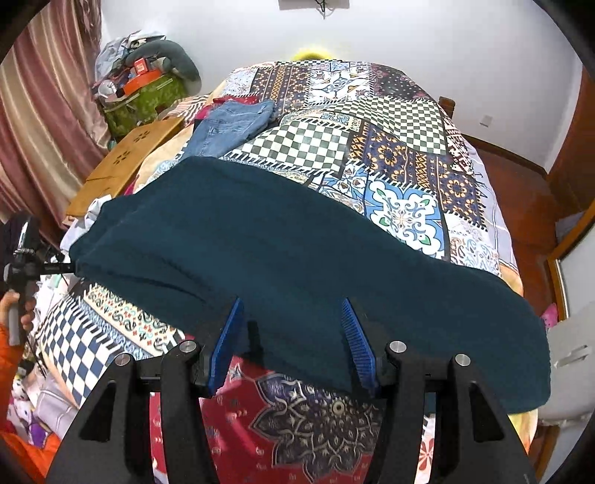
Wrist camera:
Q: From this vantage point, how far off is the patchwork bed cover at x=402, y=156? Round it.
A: Somewhere near 36 cm.
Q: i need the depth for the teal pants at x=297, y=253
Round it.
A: 20 cm, roughly.
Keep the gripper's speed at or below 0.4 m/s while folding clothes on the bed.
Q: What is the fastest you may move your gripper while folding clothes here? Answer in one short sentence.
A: The gripper may move at up to 0.4 m/s.
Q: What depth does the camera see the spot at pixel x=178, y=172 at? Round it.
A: I'd estimate 31 cm.
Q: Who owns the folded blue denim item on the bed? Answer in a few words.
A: Can't tell from the photo.
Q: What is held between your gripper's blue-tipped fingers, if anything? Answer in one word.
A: Nothing
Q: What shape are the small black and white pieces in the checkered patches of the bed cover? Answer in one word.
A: Square
